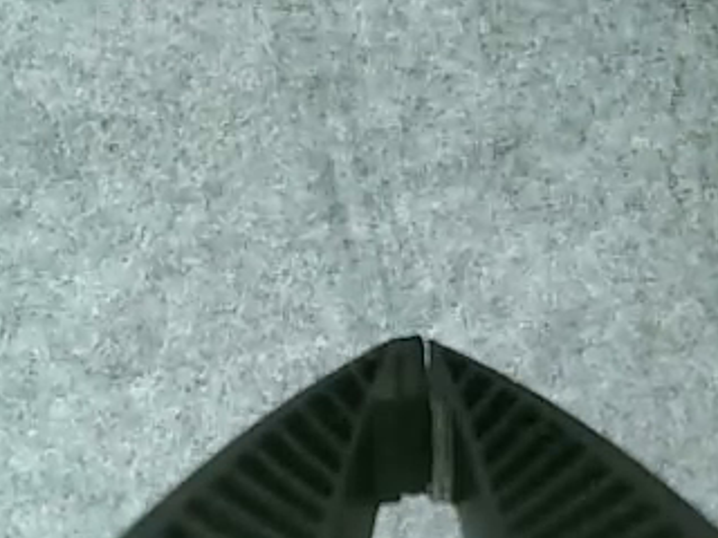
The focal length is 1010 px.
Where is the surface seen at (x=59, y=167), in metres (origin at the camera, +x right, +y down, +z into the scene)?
(-0.071, -0.025, 0.252)

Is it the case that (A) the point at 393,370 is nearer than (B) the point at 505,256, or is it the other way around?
(A) the point at 393,370

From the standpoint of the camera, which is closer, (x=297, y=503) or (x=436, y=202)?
(x=297, y=503)

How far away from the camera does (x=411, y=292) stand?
24.2 cm

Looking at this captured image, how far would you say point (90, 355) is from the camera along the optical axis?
26.5 centimetres

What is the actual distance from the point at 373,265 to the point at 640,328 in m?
0.07

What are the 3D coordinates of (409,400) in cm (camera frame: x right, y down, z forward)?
(0.6, 1.6, 12.2)

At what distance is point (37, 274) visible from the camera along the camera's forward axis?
0.26m

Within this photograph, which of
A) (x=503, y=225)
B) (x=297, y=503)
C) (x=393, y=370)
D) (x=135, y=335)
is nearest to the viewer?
(x=297, y=503)

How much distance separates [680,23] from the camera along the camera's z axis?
8.37 inches

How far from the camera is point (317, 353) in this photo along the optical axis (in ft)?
0.83

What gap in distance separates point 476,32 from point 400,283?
6.2 centimetres

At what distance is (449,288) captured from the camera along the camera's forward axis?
0.24 m

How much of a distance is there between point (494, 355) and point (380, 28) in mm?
82

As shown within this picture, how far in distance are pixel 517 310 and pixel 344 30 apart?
76 mm

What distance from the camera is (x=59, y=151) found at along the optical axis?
0.25 meters

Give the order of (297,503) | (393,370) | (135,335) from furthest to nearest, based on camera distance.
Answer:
1. (135,335)
2. (393,370)
3. (297,503)

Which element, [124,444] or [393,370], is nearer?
[393,370]

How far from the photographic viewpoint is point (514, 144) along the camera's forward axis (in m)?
0.23

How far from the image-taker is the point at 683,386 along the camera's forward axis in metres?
0.23

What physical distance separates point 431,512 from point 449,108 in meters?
0.10

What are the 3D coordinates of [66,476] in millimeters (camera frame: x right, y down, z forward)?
(-74, 53, 276)

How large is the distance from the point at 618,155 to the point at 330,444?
13.3 cm
